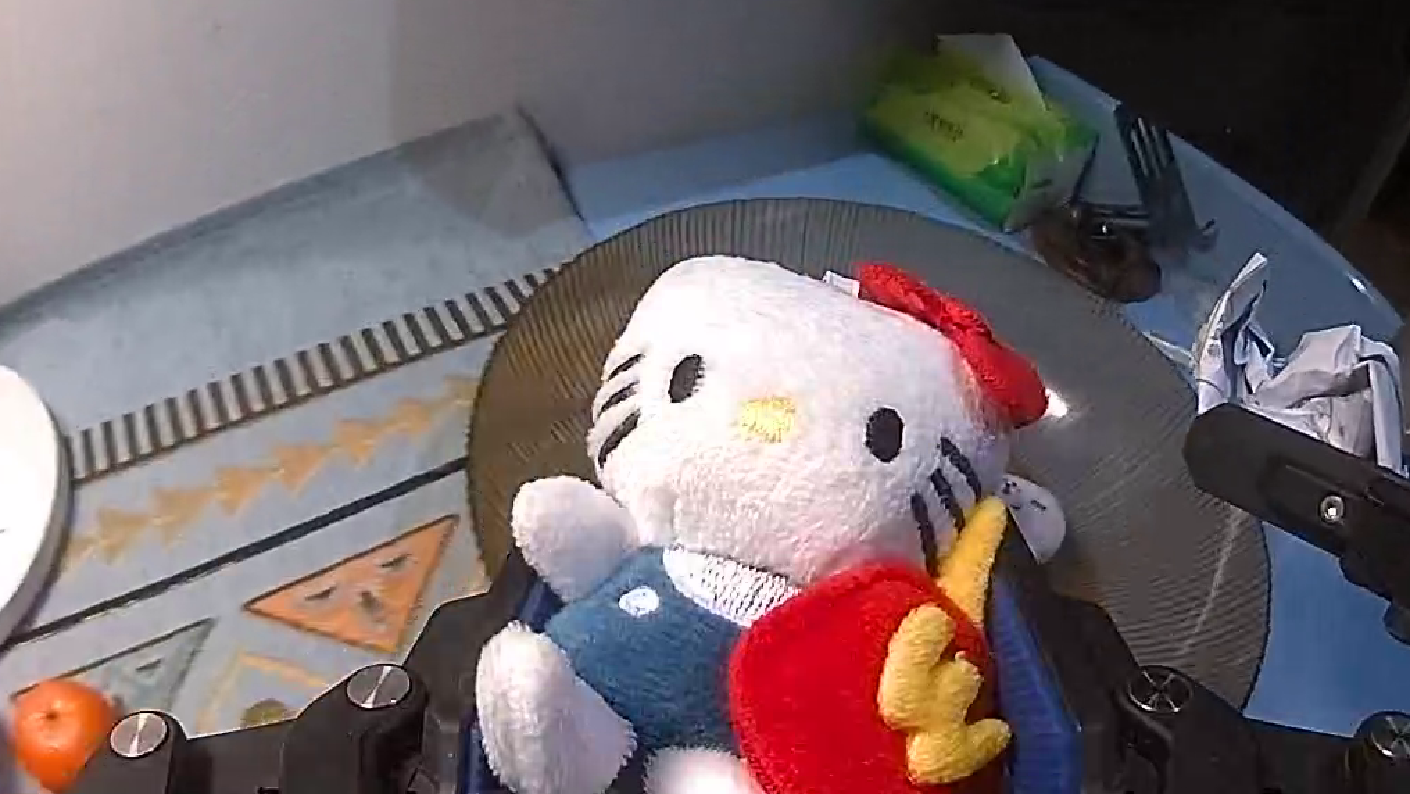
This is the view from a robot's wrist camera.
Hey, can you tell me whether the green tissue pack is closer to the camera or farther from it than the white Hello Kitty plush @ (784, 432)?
Farther.
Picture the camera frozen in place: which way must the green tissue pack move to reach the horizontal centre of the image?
Left.
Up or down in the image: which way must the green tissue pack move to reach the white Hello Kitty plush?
Down.
